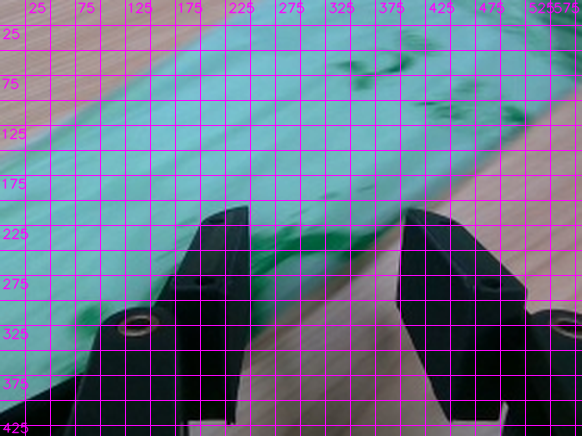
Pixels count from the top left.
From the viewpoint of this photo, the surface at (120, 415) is 53 millimeters away.
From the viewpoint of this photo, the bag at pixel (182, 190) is 137 millimeters away.
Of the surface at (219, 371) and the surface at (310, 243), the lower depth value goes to the surface at (219, 371).
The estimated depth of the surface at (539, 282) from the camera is 119 millimeters.
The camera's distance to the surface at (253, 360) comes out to 112 millimeters.
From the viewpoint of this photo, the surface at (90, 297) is 122 millimeters away.
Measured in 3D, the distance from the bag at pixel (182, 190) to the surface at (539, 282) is 99 millimeters.
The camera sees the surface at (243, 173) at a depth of 139 millimeters.
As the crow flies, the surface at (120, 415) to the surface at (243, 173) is 94 millimeters.
